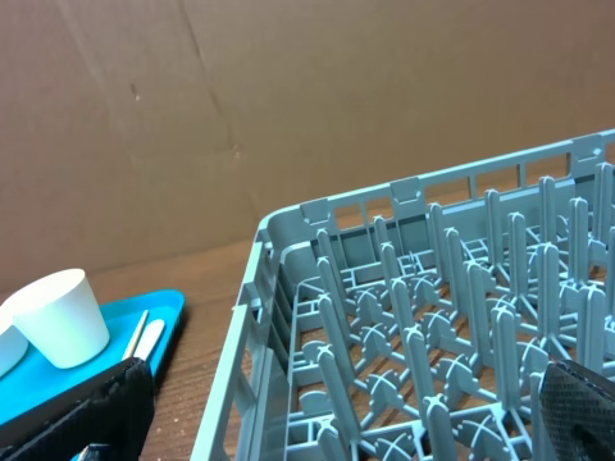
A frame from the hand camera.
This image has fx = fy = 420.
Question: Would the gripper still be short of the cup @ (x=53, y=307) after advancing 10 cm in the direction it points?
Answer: yes

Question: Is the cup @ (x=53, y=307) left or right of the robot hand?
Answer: left

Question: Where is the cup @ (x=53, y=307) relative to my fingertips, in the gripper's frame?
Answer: 28.3 cm left / 16.1 cm down / 25.3 cm forward

